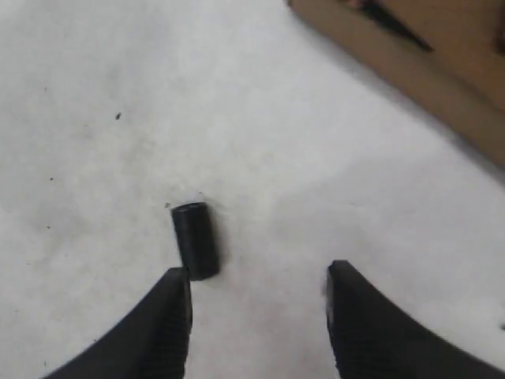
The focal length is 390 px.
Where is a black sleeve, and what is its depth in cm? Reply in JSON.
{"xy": [195, 239], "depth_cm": 18.2}
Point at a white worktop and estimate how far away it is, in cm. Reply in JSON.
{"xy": [95, 95], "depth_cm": 19.9}
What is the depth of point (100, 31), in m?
0.199
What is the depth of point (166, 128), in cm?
19.6
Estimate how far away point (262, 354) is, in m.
0.196
